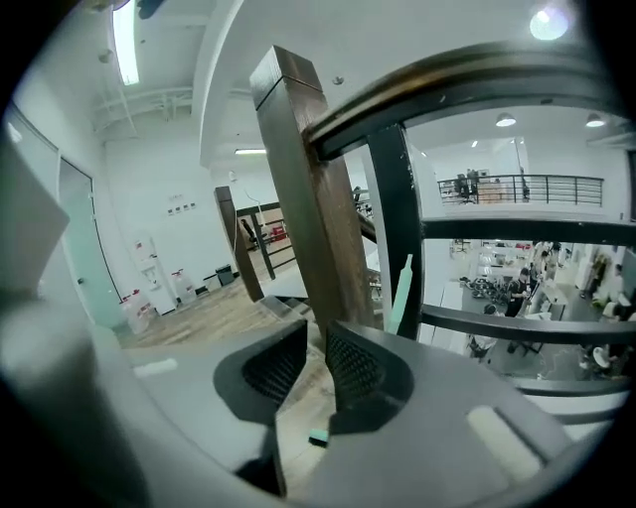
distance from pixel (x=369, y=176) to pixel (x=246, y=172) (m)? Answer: roughly 5.24m
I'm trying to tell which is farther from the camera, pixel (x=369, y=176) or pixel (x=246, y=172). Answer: That's pixel (x=246, y=172).
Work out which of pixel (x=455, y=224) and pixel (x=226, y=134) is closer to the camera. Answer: It's pixel (x=455, y=224).
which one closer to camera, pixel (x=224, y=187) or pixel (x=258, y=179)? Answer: It's pixel (x=224, y=187).
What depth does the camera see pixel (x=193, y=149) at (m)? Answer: About 1.91m.
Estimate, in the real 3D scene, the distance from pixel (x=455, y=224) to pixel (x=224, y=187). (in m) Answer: ~1.73m
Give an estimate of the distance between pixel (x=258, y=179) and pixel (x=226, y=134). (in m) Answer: That's roughly 1.82m.
